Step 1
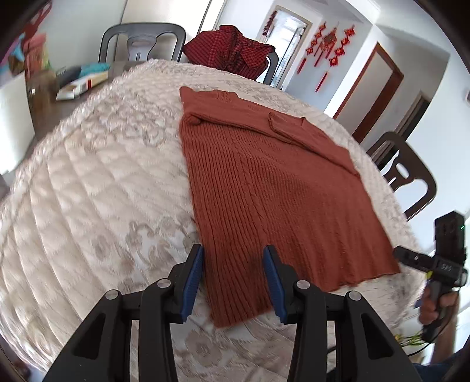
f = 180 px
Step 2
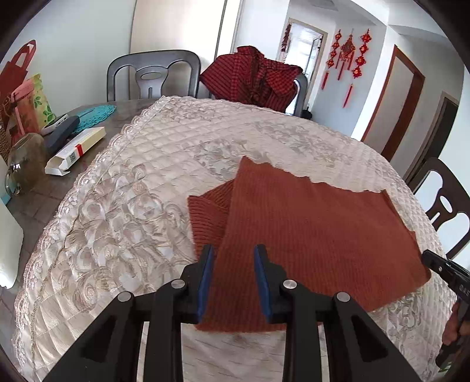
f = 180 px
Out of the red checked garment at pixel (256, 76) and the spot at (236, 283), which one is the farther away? The red checked garment at pixel (256, 76), by depth.
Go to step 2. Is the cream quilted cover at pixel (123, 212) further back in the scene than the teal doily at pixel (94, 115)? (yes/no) No.
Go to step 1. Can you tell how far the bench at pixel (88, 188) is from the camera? Maybe 11.8 cm.
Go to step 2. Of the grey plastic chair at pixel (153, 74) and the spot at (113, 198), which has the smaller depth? I'd say the spot at (113, 198).
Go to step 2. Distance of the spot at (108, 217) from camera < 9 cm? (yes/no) No.
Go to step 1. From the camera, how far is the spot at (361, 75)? That's 144.5 cm.
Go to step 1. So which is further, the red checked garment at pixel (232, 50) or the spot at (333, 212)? the red checked garment at pixel (232, 50)
